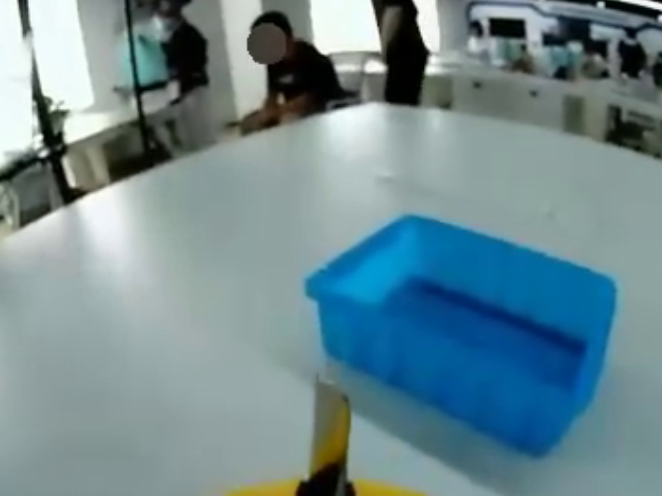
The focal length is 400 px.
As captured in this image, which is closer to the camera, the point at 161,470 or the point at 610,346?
the point at 161,470

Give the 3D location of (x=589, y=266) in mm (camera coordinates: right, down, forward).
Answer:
(247, 13, 325)

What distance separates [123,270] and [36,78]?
0.696 m

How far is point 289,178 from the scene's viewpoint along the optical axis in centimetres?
58.2

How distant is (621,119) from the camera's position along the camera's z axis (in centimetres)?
326.7

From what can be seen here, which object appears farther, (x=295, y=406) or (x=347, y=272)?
(x=347, y=272)

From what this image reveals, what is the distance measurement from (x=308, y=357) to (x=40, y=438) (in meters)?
0.198

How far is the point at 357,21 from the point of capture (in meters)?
4.622

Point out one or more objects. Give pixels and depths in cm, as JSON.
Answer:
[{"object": "container", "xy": [470, 314], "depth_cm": 27.9}, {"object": "tweezers", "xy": [331, 438], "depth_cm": 8.4}]

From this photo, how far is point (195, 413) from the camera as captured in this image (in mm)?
217

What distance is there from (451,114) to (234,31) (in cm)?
337.1

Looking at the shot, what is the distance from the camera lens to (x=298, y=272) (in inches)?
13.80

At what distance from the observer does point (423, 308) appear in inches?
11.37

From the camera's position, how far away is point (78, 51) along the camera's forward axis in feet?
10.145

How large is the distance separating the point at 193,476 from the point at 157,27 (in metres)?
2.056

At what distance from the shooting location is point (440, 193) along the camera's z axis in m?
0.492

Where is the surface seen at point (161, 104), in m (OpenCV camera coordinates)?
(-0.960, -0.836, 2.036)

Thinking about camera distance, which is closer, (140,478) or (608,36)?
(140,478)
